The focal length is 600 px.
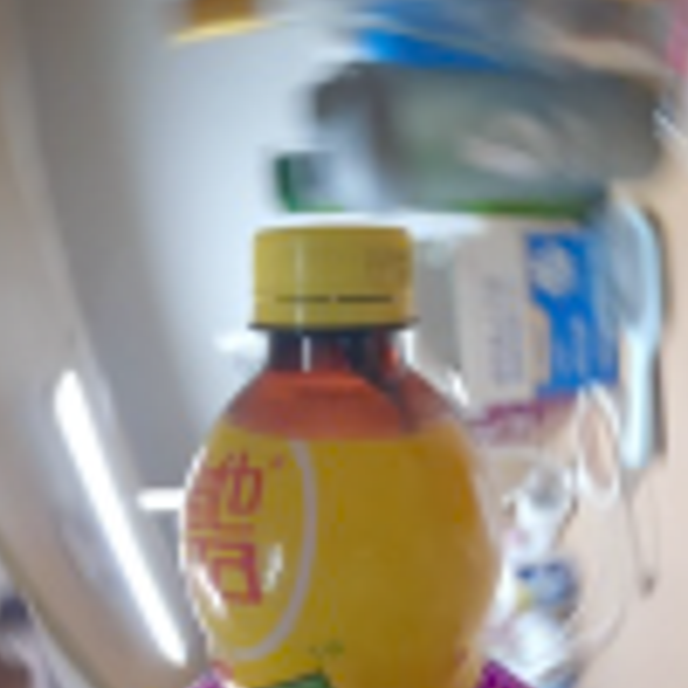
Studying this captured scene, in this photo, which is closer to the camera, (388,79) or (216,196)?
(388,79)

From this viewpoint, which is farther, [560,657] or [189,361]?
[189,361]

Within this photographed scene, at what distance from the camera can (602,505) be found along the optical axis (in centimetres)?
48.4

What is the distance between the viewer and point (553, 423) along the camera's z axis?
57.1cm

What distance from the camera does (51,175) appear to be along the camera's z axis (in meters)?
0.583

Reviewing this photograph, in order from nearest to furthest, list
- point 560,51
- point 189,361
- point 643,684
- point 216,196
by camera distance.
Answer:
point 560,51 → point 643,684 → point 216,196 → point 189,361

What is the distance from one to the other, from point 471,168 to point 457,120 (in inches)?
1.13

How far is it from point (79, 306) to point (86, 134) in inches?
7.86

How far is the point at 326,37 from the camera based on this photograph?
55.4 cm

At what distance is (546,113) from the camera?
1.023 ft

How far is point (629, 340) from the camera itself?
0.391 meters

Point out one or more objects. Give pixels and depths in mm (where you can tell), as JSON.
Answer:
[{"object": "bottle", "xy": [368, 574], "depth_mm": 77}, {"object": "yellow cap", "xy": [333, 285]}]

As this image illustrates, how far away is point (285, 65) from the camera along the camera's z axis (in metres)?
0.564

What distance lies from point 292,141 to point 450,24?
1.124 feet

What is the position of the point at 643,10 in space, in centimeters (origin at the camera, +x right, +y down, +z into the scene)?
(16.6, -19.4, 26.8)

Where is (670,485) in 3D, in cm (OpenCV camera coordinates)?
(22.7, 9.2, 36.4)

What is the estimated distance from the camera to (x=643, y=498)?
1.331ft

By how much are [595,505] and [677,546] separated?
146mm
